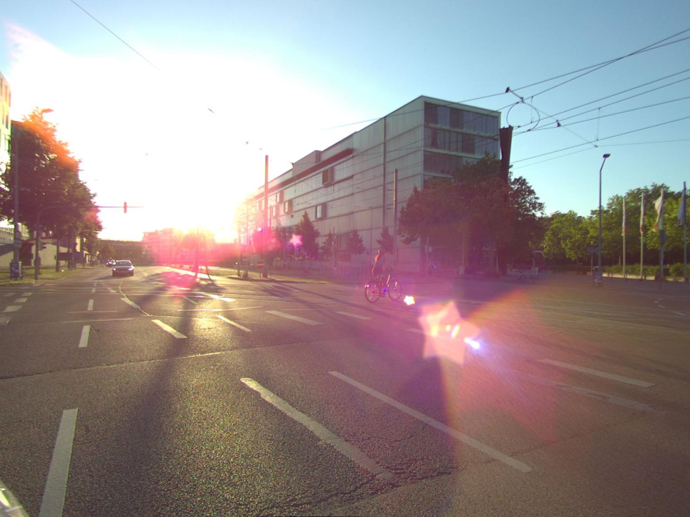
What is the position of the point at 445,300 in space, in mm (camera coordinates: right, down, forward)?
(3659, 1482, 15957)

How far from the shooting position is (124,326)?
929 cm

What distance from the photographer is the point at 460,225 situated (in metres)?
45.6

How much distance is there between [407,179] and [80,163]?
4588 cm

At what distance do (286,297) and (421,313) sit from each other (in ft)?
20.2

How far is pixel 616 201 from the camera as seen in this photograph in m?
73.3

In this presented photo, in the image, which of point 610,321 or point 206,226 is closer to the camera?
point 610,321

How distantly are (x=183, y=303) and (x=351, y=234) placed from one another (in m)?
59.1

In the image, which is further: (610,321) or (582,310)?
(582,310)

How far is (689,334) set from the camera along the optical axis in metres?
8.58

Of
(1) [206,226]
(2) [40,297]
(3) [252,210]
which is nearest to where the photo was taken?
(2) [40,297]

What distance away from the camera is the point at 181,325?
9.51 meters

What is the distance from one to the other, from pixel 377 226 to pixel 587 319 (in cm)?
6587

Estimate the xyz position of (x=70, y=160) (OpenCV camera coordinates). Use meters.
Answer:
(-23.76, -8.25, 35.85)

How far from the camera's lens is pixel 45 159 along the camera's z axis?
120 feet

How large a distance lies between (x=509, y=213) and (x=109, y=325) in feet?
134

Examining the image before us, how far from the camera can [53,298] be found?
15.4 metres

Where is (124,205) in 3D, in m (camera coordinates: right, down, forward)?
(-16.91, -3.98, 32.05)

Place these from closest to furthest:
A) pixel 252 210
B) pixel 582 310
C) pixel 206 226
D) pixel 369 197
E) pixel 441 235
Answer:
pixel 582 310 < pixel 252 210 < pixel 206 226 < pixel 441 235 < pixel 369 197

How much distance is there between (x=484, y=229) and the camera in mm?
46102

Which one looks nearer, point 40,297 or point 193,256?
point 40,297

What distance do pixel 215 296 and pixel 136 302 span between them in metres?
2.85

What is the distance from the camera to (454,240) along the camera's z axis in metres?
62.2
